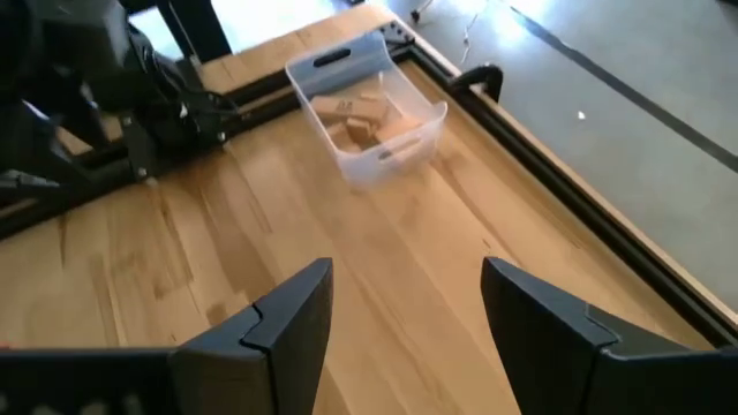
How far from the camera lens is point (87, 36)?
0.796 ft

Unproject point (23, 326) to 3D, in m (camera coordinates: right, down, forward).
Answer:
(-0.380, 0.127, 0.401)

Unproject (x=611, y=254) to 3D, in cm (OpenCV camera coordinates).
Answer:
(25.6, 4.9, 40.3)

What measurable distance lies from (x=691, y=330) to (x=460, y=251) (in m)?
0.228

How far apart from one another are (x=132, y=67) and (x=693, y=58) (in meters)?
2.416

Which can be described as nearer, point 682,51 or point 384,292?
point 384,292

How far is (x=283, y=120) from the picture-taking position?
545mm

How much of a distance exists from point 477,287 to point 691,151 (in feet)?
5.534

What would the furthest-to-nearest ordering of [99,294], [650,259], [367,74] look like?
[367,74] > [99,294] > [650,259]

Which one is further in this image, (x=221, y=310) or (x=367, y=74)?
(x=367, y=74)

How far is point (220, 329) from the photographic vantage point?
65 millimetres

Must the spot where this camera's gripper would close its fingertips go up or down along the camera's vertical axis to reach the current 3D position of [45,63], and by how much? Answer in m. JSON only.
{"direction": "up", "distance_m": 0.119}

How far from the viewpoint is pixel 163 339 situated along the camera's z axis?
385 millimetres

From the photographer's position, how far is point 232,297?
404mm

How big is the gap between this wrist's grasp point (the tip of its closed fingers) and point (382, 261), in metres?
0.310

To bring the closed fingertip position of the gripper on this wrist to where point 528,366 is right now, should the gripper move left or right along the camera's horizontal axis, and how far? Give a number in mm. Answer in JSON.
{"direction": "right", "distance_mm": 22}

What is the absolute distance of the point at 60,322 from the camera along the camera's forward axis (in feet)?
1.314

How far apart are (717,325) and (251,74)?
661mm

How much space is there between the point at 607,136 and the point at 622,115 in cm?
16.1

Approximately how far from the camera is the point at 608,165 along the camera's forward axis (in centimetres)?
152.1

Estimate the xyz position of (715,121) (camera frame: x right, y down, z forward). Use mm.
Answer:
(1479, -380, 1617)

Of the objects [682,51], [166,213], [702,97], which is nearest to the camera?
[166,213]

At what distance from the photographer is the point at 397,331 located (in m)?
0.375

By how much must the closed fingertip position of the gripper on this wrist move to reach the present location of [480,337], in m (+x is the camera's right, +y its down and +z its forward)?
(0.092, 0.108, 0.258)

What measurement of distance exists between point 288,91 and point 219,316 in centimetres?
33.5

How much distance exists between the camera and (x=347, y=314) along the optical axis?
38.7 cm

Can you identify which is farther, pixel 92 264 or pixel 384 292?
pixel 92 264
